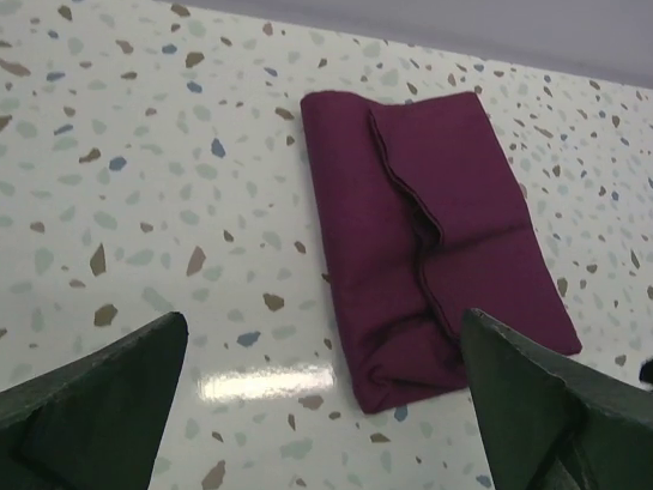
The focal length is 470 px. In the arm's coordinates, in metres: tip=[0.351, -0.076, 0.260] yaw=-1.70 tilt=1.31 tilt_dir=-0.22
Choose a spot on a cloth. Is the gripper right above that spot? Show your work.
Cloth: at (428, 229)
Where the gripper would land: (232, 405)
Gap right in the picture ≈ 0.156 m
Gap up in the picture ≈ 0.154 m
Picture right, in the arm's axes = (cos(yaw), sin(yaw)) = (cos(-1.70), sin(-1.70)) = (-0.129, -0.992)
Picture up, in the arm's axes = (-sin(yaw), cos(yaw)) = (0.992, -0.129)
Move = gap right × picture right + gap up × picture up = 0.156 × (-0.129, -0.992) + 0.154 × (0.992, -0.129) = (0.133, -0.175) m
Goal = tip + move = (0.351, -0.076) + (0.133, -0.175) = (0.484, -0.251) m
Length of the move = √(0.133² + (-0.175)²) = 0.220 m
Lined up (within 0.02 m)? 0.220 ≥ 0.02, so no
